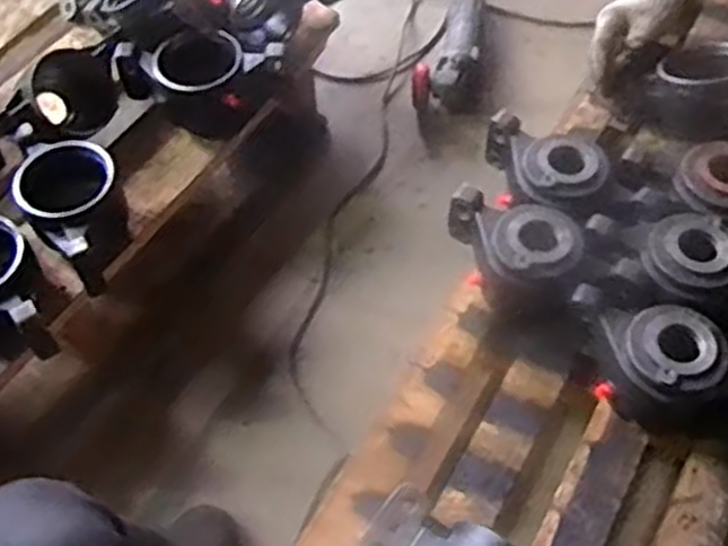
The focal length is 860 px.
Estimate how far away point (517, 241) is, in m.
0.950
